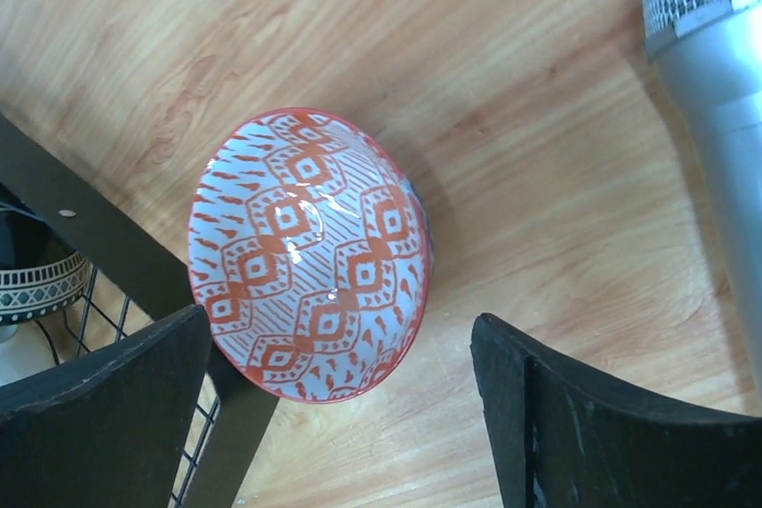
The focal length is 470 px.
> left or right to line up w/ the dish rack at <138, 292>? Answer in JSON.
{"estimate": "left"}
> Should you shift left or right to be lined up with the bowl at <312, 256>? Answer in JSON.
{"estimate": "left"}
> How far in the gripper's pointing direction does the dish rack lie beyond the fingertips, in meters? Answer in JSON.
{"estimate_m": 0.049}
